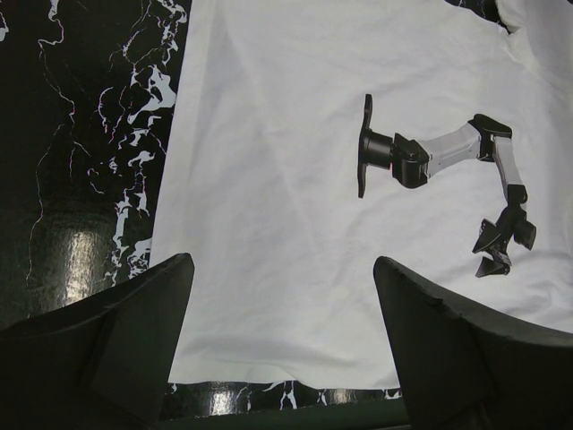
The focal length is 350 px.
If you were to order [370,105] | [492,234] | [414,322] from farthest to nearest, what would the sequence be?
[492,234]
[370,105]
[414,322]

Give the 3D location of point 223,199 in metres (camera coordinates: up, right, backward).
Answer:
(0.018, -0.060, -0.328)

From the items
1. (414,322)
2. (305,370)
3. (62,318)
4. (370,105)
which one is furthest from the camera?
(370,105)

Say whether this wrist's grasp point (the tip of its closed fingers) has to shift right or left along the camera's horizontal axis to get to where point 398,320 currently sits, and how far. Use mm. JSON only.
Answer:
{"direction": "right", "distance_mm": 40}

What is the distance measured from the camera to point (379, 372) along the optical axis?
0.382 m

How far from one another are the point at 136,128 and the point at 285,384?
0.279m

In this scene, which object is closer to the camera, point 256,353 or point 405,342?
point 405,342

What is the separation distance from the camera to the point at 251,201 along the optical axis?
337mm

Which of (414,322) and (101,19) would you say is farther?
(101,19)

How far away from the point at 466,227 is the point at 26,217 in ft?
1.510

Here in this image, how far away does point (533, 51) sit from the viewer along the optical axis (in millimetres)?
500

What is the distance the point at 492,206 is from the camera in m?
0.455

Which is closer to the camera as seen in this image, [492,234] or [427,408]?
[427,408]

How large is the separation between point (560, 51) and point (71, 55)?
2.124ft

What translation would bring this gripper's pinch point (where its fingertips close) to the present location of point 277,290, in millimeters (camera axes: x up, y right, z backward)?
(-52, -9, -195)

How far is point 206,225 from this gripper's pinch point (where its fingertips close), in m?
0.188

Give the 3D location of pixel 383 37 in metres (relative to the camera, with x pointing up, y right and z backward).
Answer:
(0.211, 0.112, -0.403)

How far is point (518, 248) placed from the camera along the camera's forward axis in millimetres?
469

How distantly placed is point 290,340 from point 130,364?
0.273 metres

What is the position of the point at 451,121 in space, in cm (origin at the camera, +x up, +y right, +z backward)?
(12.2, 20.6, -43.6)

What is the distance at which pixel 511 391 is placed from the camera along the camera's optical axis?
6.0cm

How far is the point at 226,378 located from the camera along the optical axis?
32.3 cm

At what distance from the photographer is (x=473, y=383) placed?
0.235 ft

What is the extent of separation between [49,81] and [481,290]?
511 millimetres

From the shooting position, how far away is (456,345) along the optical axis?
7.9 cm

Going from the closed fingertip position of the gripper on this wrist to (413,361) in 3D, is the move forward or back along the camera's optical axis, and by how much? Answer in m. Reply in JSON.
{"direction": "back", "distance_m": 0.043}

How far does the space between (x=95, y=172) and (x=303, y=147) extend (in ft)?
0.636
